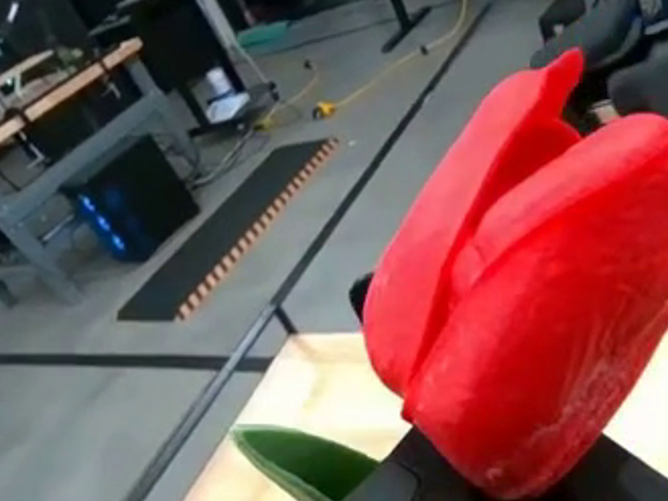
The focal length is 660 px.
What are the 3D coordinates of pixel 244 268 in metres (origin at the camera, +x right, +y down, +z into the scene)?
(-0.376, 0.084, 2.954)

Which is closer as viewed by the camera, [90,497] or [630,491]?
[630,491]

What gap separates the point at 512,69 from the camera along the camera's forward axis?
3.423 metres

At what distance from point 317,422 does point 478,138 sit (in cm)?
38.5

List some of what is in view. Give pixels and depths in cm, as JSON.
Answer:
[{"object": "red tulip", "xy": [545, 307], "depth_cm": 6.6}]

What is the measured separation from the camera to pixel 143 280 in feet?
10.809

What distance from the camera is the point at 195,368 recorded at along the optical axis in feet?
8.184

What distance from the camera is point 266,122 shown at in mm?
4374

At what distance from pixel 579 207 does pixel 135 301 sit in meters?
3.248

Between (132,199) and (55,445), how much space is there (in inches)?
52.39

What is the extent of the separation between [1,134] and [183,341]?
51.81 inches

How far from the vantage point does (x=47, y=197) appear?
3404mm

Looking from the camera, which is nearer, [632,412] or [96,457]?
[632,412]

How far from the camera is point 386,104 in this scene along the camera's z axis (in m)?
3.804

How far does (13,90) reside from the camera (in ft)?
11.310

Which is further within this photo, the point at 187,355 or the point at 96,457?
the point at 187,355

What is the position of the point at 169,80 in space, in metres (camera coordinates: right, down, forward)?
(-0.971, -1.025, 4.243)

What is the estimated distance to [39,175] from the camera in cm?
340.7
